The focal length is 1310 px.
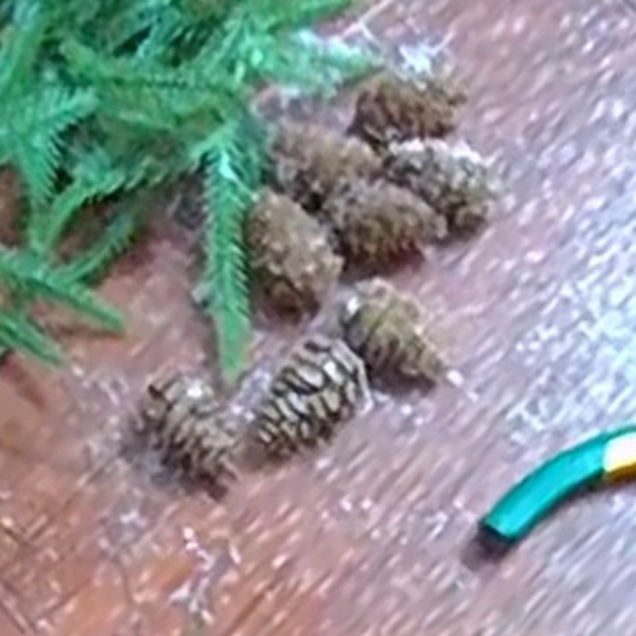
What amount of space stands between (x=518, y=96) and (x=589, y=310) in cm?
8.4

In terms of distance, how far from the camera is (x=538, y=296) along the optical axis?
0.411 metres

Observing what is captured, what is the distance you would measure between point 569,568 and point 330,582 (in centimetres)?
7.0

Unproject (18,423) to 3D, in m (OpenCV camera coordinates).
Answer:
(-0.090, 0.032, 0.401)

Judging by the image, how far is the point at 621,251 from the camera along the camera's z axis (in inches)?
16.35

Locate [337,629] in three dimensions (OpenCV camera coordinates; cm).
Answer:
(0.5, 8.9, 37.1)

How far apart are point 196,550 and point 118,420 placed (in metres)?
0.048

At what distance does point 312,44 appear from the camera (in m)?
0.450

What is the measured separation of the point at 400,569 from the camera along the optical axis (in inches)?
14.82

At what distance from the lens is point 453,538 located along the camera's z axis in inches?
14.91

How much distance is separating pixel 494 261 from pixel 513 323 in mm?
23

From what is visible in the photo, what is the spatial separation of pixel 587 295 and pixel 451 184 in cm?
5.5

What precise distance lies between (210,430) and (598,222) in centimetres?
14.3

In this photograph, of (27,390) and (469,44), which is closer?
(27,390)

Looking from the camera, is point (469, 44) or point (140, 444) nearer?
point (140, 444)

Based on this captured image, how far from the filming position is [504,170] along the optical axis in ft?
1.411

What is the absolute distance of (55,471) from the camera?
394mm

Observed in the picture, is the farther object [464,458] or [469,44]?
[469,44]

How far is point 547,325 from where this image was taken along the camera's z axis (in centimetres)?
40.6

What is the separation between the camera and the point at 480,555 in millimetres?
377

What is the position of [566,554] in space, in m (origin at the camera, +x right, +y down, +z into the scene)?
(0.072, 0.068, 0.375)
